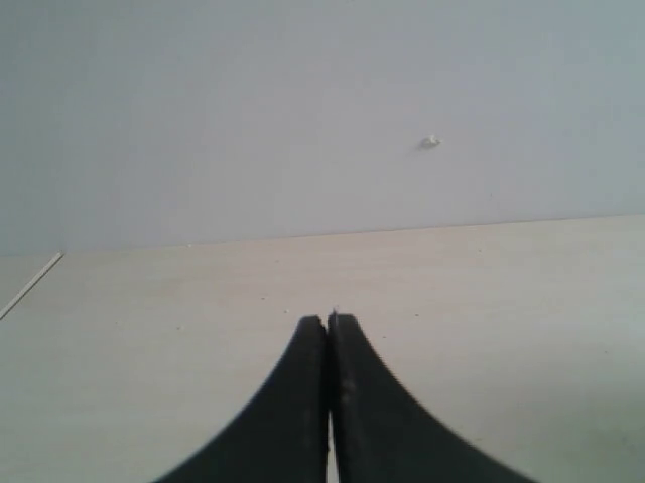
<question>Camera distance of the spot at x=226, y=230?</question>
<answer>70.8 cm</answer>
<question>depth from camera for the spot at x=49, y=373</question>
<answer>47.5 cm</answer>
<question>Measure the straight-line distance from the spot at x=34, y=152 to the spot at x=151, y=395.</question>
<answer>40.0 cm</answer>
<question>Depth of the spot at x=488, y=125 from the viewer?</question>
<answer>62.9 cm</answer>
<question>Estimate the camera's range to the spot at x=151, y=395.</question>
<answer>43.5 cm</answer>
